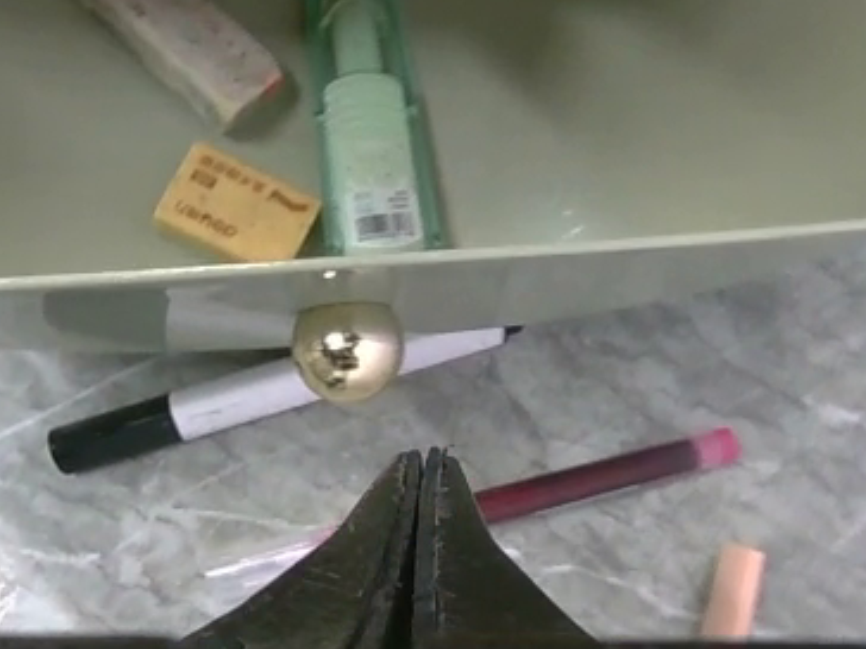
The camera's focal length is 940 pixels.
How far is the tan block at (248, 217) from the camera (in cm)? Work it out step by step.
Actual size ≈ 3.2 cm
Opposite edges: (171, 181), (301, 242)
Apparent size = √((301 - 171)² + (242 - 181)²) = 144 px
Distance = focal length · actual size / apparent size = 940 · 3.2 / 144 = 20.9 cm
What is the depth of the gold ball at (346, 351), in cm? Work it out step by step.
Actual size ≈ 2.1 cm
Opposite edges: (293, 351), (403, 351)
Apparent size = 403 - 293 = 110 px
Distance = focal length · actual size / apparent size = 940 · 2.1 / 110 = 17.9 cm
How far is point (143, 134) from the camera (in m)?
0.220
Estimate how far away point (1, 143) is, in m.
0.204
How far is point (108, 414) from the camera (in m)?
0.233
